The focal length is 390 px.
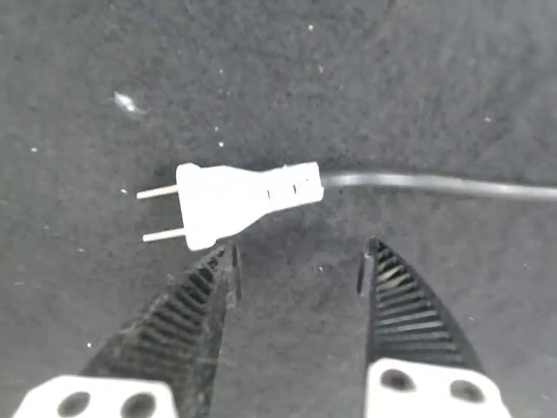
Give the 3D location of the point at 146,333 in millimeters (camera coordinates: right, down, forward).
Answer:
(-29, 29, 90)

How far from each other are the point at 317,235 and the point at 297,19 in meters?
0.071

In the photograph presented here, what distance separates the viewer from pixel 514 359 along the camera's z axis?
209mm

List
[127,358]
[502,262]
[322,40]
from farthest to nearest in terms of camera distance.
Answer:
[502,262], [322,40], [127,358]

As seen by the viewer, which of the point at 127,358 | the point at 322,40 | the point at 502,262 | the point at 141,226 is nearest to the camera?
the point at 127,358

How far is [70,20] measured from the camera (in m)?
0.093

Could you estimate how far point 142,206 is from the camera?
0.400 feet

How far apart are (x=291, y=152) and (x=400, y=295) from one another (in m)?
0.051

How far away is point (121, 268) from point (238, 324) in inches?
2.04

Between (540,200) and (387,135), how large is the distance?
73mm

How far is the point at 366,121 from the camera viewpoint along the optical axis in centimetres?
11.9

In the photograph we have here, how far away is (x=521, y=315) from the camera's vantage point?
188 mm

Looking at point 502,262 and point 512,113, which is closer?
point 512,113

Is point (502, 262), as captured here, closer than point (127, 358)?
No

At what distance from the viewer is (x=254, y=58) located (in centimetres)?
10.4

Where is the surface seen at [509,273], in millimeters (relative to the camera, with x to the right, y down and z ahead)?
(101, 30, 169)

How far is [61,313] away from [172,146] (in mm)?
76

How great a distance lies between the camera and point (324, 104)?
0.374 feet

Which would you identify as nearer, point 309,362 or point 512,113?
point 512,113

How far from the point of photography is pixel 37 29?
92mm

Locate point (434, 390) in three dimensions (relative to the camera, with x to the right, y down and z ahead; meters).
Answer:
(0.030, 0.035, 0.074)

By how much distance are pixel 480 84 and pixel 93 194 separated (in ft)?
0.393

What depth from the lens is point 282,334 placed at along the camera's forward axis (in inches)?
6.54
